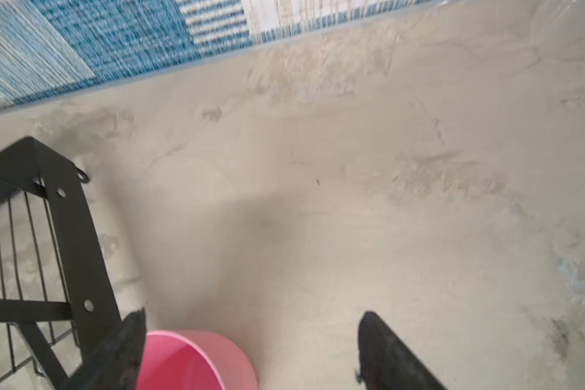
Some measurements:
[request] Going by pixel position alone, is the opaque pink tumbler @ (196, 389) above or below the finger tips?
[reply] In the shot, the opaque pink tumbler @ (196, 389) is below the finger tips.
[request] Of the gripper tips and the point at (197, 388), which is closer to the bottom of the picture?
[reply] The point at (197, 388) is closer to the bottom edge than the gripper tips.
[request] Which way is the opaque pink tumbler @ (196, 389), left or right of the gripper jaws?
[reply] I'm going with left.
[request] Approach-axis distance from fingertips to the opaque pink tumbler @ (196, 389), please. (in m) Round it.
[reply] Something like 0.07 m.
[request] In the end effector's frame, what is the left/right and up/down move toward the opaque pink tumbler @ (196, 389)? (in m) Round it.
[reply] You'd move 0.04 m to the left and 0.15 m down.
